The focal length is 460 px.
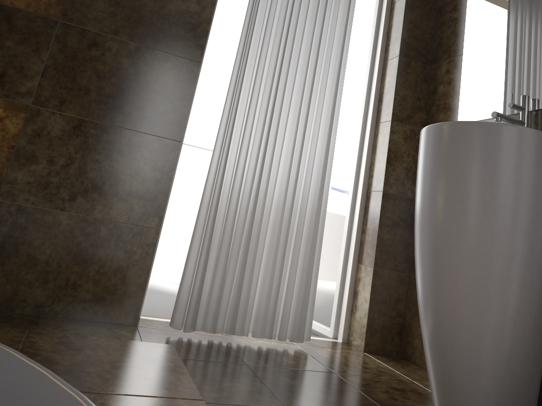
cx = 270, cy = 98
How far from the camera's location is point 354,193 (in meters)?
2.38

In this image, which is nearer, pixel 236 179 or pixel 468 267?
pixel 468 267

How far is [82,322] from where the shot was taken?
1.62m

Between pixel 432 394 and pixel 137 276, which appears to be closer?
pixel 432 394

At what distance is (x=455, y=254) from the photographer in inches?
56.0

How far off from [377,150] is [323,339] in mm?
931

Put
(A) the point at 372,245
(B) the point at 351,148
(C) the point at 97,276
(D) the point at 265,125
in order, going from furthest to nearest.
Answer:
(B) the point at 351,148
(A) the point at 372,245
(D) the point at 265,125
(C) the point at 97,276

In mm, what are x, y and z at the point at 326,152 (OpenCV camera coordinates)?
(254, 248, 2079)

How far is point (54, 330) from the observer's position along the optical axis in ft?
4.84

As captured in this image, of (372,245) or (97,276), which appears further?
(372,245)

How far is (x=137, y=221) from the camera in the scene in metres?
1.79

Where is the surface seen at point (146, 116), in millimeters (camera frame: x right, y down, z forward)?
(-509, 74, 1877)

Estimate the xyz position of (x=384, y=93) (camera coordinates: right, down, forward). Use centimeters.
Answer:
(60, -2, 244)

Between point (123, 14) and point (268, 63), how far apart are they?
0.66m

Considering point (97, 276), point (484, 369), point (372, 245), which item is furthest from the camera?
point (372, 245)

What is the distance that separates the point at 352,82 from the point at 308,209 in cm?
93

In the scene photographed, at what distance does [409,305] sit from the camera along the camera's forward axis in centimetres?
212

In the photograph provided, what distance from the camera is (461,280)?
4.58 ft

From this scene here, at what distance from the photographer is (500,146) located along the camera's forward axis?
1448mm

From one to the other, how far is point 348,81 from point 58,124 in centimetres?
162

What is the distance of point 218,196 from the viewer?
1.86 meters

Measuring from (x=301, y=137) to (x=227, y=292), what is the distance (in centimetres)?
72

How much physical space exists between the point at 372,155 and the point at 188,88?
1034mm
